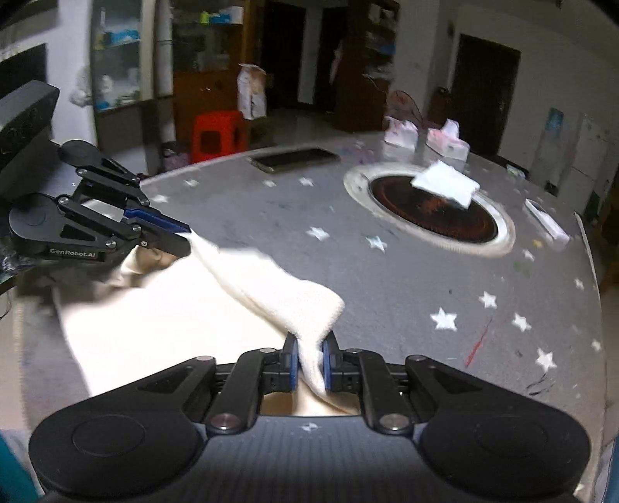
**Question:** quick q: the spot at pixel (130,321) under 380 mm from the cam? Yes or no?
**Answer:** Yes.

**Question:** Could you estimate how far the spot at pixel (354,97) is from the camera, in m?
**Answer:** Somewhere near 3.261 m.

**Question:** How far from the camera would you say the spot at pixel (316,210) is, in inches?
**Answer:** About 14.5 in.

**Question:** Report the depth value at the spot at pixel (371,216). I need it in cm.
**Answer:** Close to 37.3 cm.

